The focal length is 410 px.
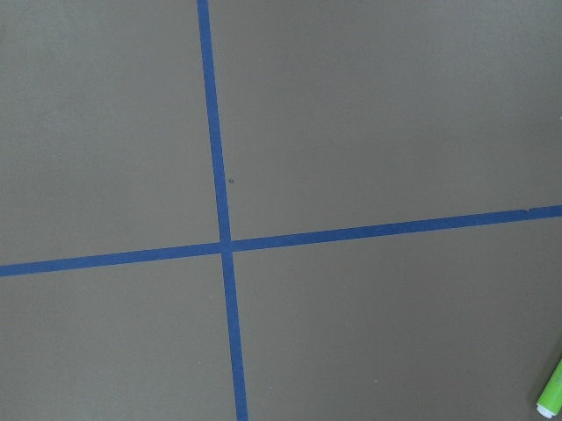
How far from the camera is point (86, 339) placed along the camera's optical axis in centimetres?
37.1

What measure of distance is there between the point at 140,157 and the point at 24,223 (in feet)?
0.410

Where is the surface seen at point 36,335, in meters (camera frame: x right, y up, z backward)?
(-0.225, -0.113, -0.373)

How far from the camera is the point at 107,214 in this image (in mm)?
377

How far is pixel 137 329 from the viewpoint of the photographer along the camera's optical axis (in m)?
0.370

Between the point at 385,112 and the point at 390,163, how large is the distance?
0.155ft

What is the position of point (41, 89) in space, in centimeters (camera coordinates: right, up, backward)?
(-22.8, 11.8, -38.7)

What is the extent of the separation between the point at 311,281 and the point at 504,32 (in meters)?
0.290

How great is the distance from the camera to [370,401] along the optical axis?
0.358m

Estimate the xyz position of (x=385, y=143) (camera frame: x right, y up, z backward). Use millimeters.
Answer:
(95, 63, -371)

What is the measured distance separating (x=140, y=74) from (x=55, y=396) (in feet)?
1.006

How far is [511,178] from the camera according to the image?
36.4 cm

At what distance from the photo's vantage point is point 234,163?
37.5cm

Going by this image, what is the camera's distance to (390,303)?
362 mm

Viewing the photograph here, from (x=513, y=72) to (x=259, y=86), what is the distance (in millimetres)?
232

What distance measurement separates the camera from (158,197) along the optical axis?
0.376 meters

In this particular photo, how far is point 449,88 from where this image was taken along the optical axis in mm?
372

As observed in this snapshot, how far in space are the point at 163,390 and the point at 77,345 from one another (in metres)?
0.089
